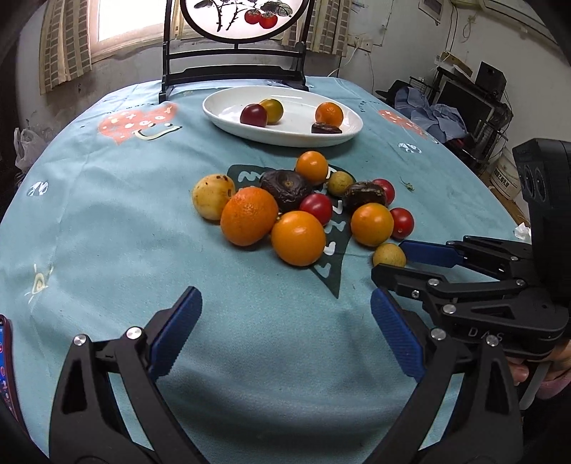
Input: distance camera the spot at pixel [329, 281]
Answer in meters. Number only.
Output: 0.153
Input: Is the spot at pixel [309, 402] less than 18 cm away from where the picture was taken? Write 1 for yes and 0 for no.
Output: 1
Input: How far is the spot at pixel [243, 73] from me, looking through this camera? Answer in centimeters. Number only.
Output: 44.1
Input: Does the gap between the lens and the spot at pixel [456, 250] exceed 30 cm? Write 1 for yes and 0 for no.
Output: 0
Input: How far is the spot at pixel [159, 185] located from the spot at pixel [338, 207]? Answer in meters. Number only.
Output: 0.179
